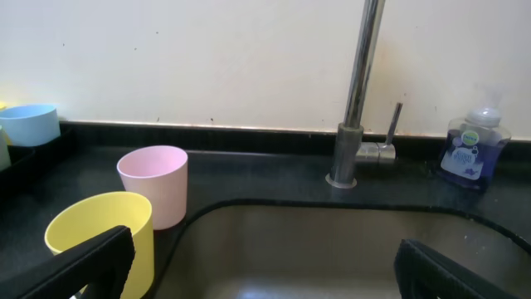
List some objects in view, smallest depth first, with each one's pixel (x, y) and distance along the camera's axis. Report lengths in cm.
yellow cup: [90, 217]; 24.4 cm
pink cup: [158, 173]; 34.1 cm
metal faucet: [349, 149]; 39.1 cm
black tray: [28, 164]; 39.7 cm
metal sink: [230, 252]; 41.0 cm
purple soap bottle: [474, 144]; 41.0 cm
light blue cup: [31, 124]; 42.2 cm

